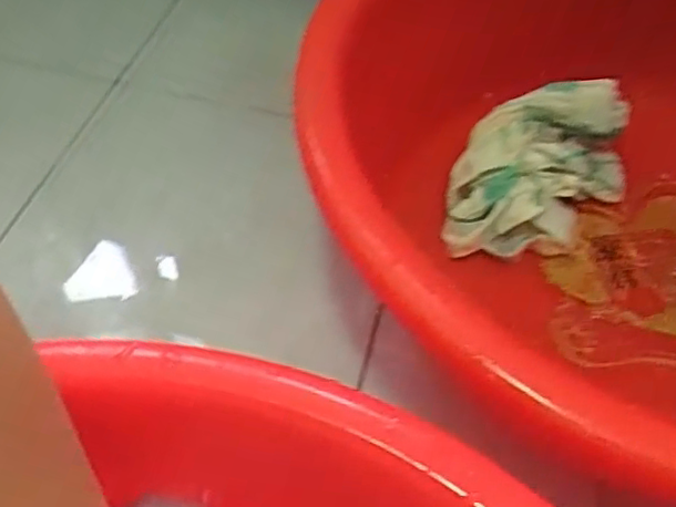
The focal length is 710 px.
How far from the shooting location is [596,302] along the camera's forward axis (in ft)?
1.701

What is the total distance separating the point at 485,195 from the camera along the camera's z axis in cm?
54.0

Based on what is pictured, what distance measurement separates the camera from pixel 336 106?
0.654 meters

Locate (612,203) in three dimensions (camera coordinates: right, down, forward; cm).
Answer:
(22.6, -4.1, 58.4)

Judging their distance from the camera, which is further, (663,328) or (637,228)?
(637,228)

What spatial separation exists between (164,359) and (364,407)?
8.8cm

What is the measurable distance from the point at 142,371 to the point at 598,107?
43.6cm

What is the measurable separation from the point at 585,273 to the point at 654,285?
51 mm

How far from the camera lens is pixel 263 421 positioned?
29.8 cm

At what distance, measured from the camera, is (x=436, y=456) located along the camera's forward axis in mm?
285

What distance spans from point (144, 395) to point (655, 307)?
0.383m

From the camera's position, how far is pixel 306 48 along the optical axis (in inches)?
23.24

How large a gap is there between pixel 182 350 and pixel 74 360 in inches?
1.78

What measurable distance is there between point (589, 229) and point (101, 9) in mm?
743

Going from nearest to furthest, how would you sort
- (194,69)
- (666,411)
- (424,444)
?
(424,444), (666,411), (194,69)

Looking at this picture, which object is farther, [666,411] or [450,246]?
[450,246]

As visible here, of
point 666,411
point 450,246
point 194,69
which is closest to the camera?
point 666,411

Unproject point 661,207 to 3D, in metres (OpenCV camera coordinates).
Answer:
(0.259, -0.037, 0.569)

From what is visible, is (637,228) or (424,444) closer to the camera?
(424,444)

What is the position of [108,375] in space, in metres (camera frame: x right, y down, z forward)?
(-0.097, 0.052, 0.299)

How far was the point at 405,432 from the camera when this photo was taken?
29.0 cm

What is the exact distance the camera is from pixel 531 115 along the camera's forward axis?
0.567 meters

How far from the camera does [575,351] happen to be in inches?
19.43
